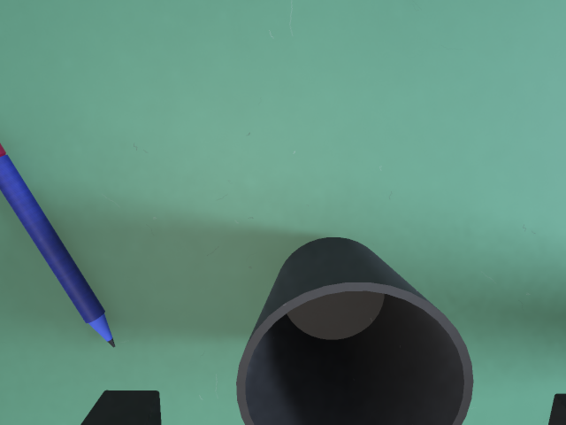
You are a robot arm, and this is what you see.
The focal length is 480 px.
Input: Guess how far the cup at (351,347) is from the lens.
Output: approx. 232 millimetres
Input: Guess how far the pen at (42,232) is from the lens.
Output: approx. 219 millimetres
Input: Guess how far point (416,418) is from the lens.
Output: approx. 181 millimetres
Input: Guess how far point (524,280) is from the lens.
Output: approx. 235 millimetres
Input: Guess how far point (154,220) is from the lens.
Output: approx. 227 millimetres
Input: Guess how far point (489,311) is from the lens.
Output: approx. 240 millimetres
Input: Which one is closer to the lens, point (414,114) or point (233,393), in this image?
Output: point (414,114)
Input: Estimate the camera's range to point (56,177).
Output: approx. 222 millimetres
